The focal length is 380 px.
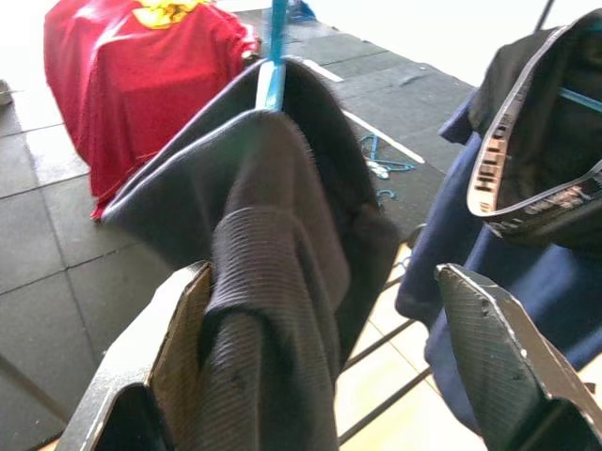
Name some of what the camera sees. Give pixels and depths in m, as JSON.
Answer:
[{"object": "cloth", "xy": [274, 310], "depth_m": 0.081}]

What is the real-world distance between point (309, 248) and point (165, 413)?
0.06 meters

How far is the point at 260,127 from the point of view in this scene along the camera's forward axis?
11.2 centimetres

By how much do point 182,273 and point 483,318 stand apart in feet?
0.23

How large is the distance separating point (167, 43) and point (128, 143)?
31.4 centimetres

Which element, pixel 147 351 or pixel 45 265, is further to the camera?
pixel 45 265

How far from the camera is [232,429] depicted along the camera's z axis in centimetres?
6.8

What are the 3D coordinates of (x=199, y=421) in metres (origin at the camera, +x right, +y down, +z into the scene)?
(-0.019, 0.035, 0.067)

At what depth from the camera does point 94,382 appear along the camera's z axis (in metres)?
0.07

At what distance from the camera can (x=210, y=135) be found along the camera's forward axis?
123mm

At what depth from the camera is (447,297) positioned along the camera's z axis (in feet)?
0.35

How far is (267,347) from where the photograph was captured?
3.19 inches

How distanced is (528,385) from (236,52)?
1.20 m

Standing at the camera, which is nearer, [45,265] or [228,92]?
[228,92]

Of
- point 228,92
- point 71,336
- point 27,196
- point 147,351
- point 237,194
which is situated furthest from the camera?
point 27,196

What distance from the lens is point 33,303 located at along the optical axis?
0.97 metres

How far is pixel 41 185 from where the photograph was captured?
4.340 feet

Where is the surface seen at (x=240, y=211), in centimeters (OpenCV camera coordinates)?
(-1.7, -0.3, 9.8)
